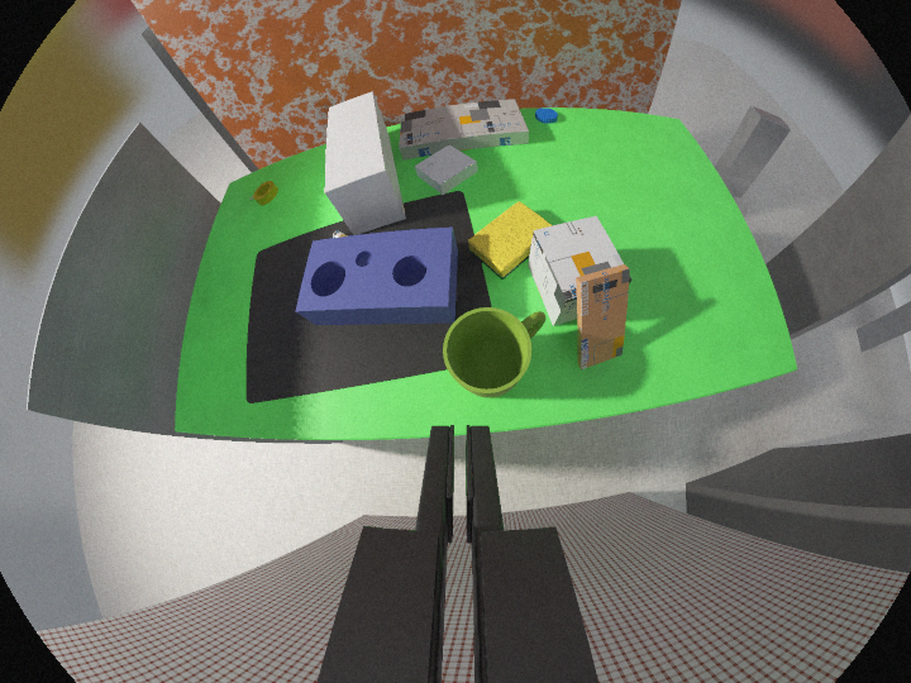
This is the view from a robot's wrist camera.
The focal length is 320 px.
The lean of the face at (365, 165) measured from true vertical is 90 degrees.
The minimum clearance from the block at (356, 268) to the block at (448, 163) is 103 mm.
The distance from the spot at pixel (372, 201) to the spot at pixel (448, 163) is 139 mm.
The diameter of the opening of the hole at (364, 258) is 23 mm.
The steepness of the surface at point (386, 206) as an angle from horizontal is 90 degrees.
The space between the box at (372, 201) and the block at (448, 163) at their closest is 32 mm.
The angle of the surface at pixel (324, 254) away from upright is 89 degrees.
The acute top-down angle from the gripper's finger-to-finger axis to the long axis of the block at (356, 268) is 2 degrees.
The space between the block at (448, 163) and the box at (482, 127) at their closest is 7 mm.
